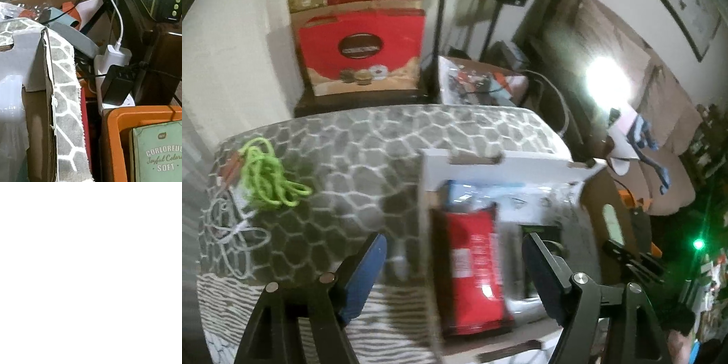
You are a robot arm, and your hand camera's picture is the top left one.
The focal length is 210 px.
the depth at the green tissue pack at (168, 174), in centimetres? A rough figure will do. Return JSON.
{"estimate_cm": 21}
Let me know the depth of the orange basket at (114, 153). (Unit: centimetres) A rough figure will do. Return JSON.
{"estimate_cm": 22}
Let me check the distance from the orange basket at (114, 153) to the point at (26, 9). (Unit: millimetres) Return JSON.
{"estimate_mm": 575}
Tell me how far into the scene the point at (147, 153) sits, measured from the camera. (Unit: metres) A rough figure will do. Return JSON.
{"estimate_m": 0.23}
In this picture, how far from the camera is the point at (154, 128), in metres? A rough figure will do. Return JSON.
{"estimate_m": 0.25}
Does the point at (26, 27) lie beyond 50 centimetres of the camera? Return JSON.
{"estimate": false}
